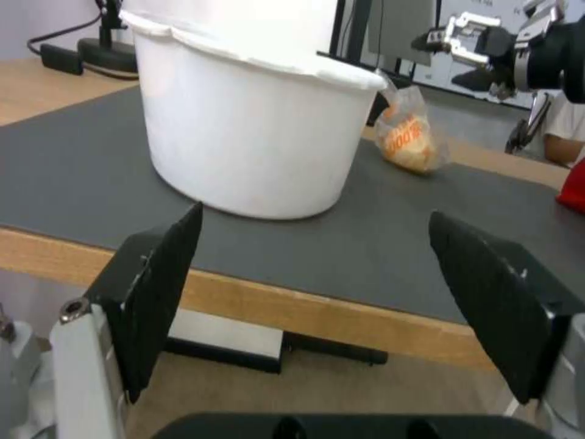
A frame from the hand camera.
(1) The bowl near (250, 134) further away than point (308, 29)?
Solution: no
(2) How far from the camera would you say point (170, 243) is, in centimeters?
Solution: 10.1 cm or so.
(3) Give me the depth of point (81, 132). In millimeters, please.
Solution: Approximately 305 mm.
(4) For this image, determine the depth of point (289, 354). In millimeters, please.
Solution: Close to 1224 mm.
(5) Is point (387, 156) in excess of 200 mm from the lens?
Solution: yes
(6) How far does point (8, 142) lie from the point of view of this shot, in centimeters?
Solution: Estimated at 25.4 cm.
